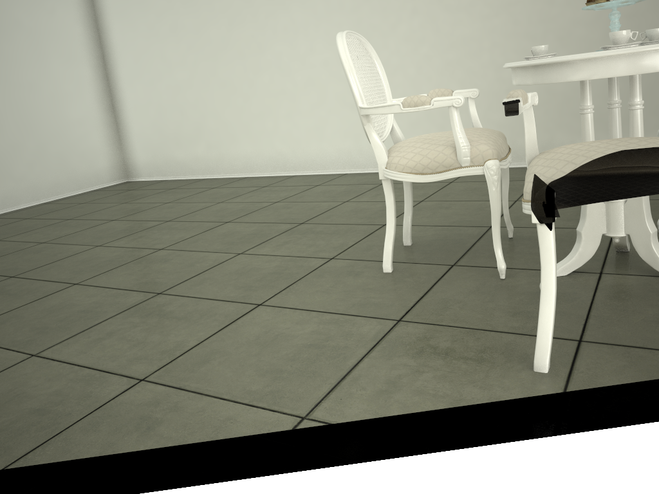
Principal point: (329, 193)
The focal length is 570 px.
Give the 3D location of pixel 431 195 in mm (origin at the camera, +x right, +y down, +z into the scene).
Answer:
(709, 13, 3949)

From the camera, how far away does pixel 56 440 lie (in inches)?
59.7

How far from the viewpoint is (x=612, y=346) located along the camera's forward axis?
1.63m

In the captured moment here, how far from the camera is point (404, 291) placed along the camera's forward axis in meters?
2.25

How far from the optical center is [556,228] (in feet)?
9.21

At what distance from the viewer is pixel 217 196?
16.5ft

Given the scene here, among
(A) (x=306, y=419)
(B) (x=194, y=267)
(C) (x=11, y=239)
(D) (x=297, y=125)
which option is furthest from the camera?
(D) (x=297, y=125)

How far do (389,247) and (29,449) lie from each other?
1.51m

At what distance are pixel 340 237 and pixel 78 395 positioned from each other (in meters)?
1.70

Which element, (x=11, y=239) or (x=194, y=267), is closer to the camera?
(x=194, y=267)

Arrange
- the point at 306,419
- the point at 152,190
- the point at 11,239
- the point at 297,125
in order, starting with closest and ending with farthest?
the point at 306,419, the point at 11,239, the point at 297,125, the point at 152,190

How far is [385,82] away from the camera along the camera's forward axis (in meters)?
2.74

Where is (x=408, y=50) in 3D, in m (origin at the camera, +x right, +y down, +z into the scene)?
(0.68, -1.22, 4.84)

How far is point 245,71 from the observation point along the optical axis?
576 centimetres

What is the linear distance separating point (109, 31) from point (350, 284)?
5466mm

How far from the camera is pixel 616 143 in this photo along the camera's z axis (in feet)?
5.29

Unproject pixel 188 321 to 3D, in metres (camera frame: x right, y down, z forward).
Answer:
(-0.56, 0.50, 2.23)

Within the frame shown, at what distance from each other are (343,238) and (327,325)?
3.69 feet

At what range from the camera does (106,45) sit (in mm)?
6693

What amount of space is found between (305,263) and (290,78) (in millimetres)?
3100

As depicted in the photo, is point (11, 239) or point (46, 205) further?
point (46, 205)

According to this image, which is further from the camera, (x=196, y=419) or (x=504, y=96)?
(x=504, y=96)

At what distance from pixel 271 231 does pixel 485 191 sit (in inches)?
58.1
